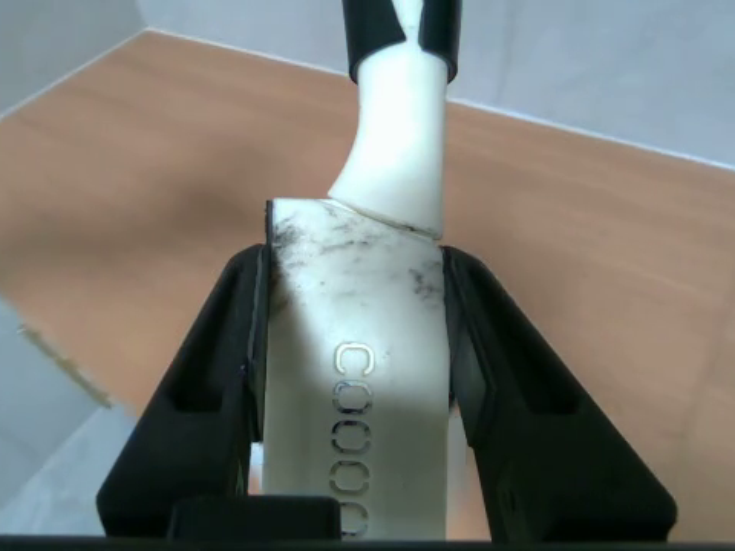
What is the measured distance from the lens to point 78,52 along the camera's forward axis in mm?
953

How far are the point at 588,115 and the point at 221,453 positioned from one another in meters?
0.708

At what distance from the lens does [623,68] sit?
0.610 m

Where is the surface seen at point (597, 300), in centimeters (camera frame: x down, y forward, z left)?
(2.4, 51.6, -22.3)

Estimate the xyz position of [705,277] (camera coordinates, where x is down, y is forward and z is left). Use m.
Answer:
(0.002, 0.526, -0.329)

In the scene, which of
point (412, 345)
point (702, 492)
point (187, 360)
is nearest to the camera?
point (187, 360)

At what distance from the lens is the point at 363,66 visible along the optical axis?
13.0cm

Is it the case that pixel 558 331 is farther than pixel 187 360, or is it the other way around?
pixel 558 331

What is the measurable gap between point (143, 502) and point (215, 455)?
0.011 meters

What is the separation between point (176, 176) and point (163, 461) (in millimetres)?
698

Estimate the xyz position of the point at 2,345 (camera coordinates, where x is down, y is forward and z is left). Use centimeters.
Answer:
(15.4, 101.8, 80.5)

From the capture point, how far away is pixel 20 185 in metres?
0.728

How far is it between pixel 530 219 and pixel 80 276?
54.7cm

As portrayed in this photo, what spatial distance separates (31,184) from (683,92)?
0.891m

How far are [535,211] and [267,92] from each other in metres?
0.484

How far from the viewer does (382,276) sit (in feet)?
0.393

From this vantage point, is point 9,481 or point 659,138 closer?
point 659,138

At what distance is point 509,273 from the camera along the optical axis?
543mm

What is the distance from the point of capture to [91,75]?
940mm

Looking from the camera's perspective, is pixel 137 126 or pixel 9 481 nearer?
pixel 137 126

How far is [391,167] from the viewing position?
0.124 meters

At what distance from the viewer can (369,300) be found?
0.118m

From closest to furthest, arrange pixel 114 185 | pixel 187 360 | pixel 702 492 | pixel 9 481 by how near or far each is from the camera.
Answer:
1. pixel 187 360
2. pixel 702 492
3. pixel 114 185
4. pixel 9 481
